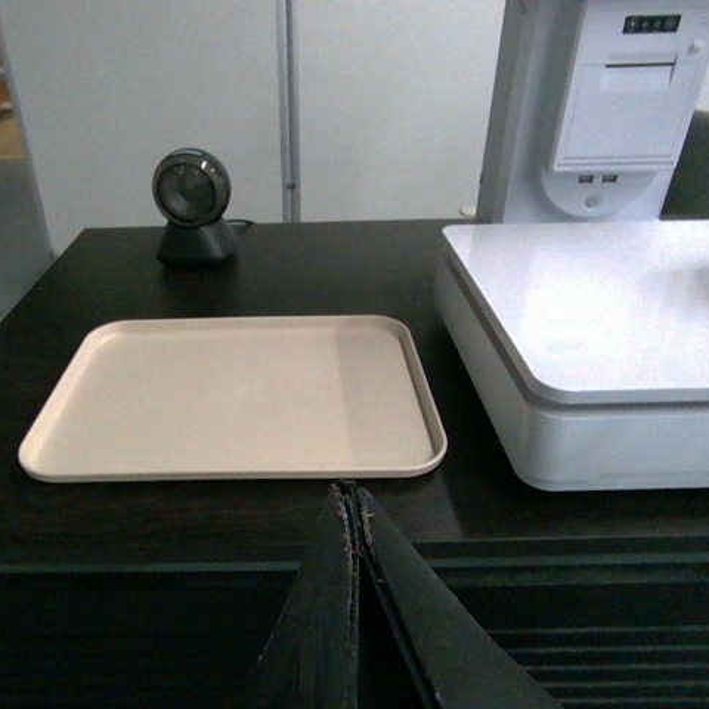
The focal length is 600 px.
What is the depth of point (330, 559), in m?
0.079
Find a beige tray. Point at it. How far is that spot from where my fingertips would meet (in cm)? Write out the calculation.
Where the fingertips would meet: pixel (346, 501), depth ≈ 10.0 cm
Beige tray: pixel (216, 398), depth ≈ 48.7 cm
Ahead = object depth − fingertip depth = 48.7 − 10.0 = 38.7 cm
Right of the fingertips ≈ -7.3 cm
Down from the fingertips ≈ 0.2 cm
Total distance = √(ahead² + right² + down²) = √(38.7² + (-7.3)² + 0.2²) = 39.4 cm
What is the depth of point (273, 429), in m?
0.449
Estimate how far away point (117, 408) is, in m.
0.478
